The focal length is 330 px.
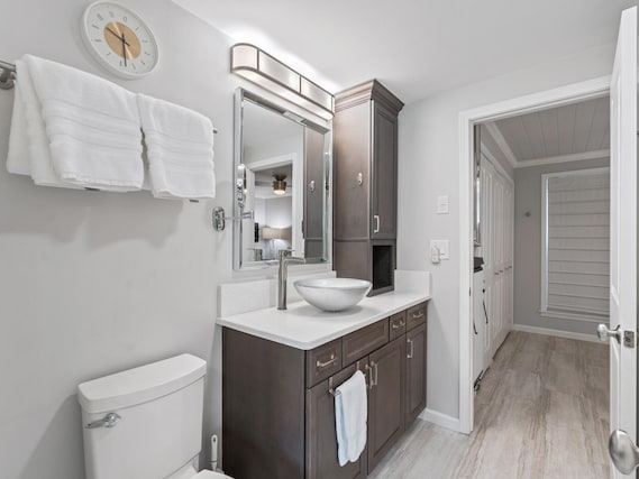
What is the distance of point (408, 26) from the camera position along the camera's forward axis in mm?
1646

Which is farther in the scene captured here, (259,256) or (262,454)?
(259,256)

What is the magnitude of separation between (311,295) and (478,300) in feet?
5.16

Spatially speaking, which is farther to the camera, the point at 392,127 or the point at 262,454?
the point at 392,127

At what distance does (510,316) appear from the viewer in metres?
4.48

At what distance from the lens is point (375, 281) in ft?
8.16

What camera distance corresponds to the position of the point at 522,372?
317 cm

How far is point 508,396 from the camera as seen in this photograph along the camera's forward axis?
2688mm

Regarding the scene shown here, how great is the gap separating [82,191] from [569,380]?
3823 millimetres

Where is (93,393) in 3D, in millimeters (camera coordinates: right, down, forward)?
(-743, 506, 1094)

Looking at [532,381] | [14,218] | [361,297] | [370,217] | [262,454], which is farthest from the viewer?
[532,381]

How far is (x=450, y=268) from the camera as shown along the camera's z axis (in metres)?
2.27

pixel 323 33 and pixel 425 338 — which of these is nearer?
pixel 323 33

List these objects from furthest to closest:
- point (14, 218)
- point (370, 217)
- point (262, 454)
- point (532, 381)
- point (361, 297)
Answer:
point (532, 381) → point (370, 217) → point (361, 297) → point (262, 454) → point (14, 218)

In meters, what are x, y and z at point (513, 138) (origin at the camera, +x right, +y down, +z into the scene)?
(2.06, -1.07, 3.58)

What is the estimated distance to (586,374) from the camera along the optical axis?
3138 millimetres

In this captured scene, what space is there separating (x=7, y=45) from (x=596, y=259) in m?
5.45

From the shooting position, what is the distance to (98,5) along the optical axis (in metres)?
1.24

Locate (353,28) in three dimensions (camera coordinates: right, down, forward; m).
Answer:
(0.17, -1.04, 1.66)

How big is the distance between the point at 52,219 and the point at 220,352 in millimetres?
920

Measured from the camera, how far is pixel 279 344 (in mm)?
1395

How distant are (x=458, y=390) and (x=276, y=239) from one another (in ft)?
5.12

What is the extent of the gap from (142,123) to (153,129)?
4 cm
